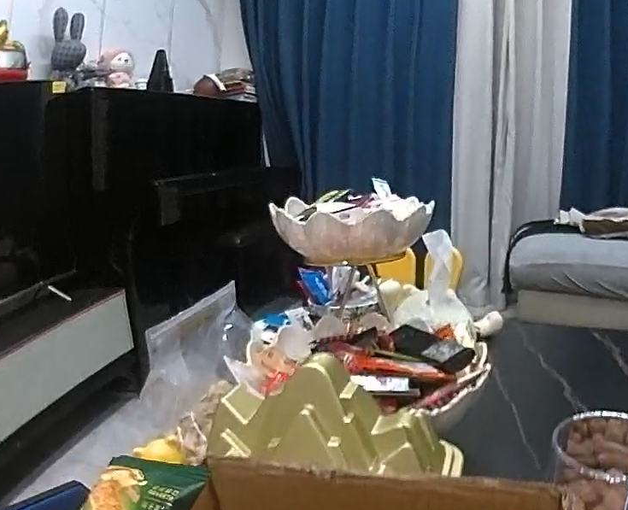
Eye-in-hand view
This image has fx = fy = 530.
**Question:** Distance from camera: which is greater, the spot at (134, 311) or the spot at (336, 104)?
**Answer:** spot at (336, 104)

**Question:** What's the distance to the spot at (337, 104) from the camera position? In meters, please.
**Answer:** 2.66

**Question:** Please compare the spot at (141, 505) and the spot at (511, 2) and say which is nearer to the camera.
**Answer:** spot at (141, 505)

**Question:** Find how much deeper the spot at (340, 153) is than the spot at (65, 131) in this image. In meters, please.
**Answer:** 0.93

